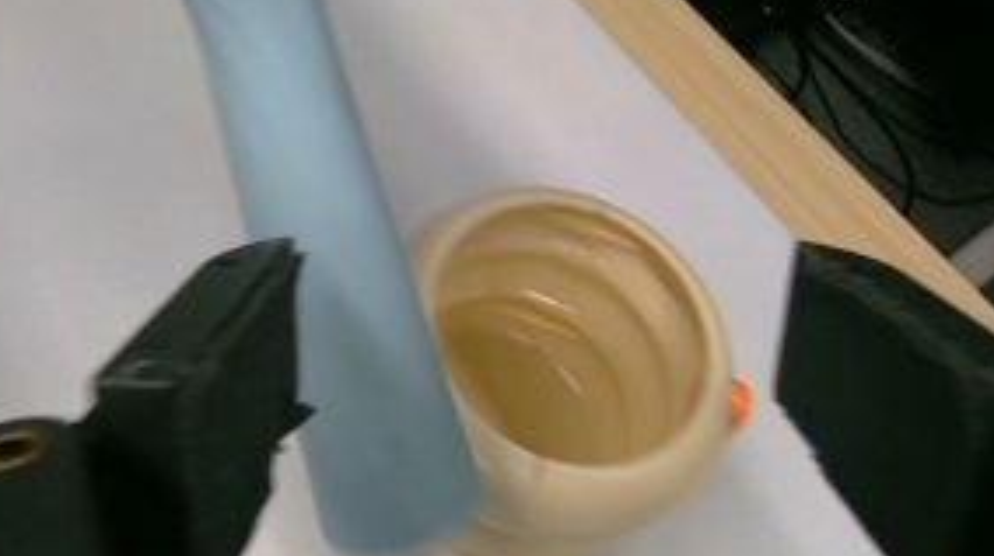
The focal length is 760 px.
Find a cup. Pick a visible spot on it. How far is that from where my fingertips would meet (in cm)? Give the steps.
Where the fingertips would meet: pixel (524, 275), depth ≈ 11.2 cm
Cup: pixel (575, 326), depth ≈ 24.8 cm
Ahead = object depth − fingertip depth = 24.8 − 11.2 = 13.6 cm
Right of the fingertips ≈ 2.7 cm
Down from the fingertips ≈ 2.5 cm
Distance = √(ahead² + right² + down²) = √(13.6² + 2.7² + 2.5²) = 14.1 cm
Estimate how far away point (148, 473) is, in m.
0.065
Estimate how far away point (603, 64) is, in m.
0.407
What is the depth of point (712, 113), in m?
0.434
